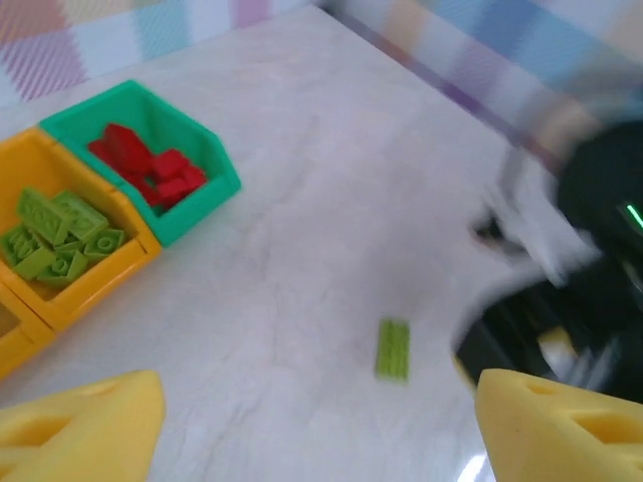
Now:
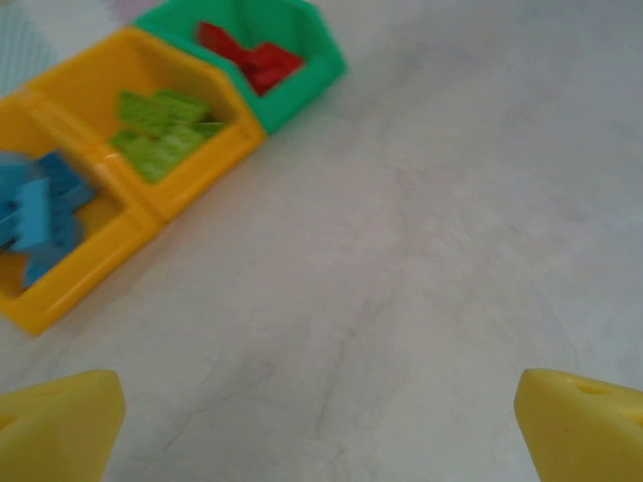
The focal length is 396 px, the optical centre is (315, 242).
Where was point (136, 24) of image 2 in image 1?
[42, 127]
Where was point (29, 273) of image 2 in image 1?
out of view
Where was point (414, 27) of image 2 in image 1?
[305, 144]
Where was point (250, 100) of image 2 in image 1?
[149, 221]
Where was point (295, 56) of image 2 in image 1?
[197, 170]
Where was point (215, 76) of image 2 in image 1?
[119, 202]
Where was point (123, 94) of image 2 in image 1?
[25, 193]
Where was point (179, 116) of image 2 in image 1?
[81, 228]
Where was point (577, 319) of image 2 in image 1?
[392, 424]
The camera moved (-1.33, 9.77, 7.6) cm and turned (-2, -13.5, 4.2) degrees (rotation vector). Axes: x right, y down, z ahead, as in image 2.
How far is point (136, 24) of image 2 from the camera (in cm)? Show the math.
Match in image 1: (42, 127)
Lens distortion: small
With the camera's turn undone = (42, 127) rotated by (2, 13.5, -4.2) degrees = (154, 142)
Shift in y = 142 - 24 = 118 px
Pixels from centre = 142 - 242 = -100 px
Depth = (focal length * move down - pixels from centre * move ahead) / shift = (396 * 9.77 - (-100) * 7.6) / 118 = (3868.92 - (-760)) / 118 = 4628.92 / 118 = 39.2 cm
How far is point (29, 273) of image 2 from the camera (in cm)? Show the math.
Match in image 1: out of view, so can't triangulate
Depth by eye ~ 30.0 cm
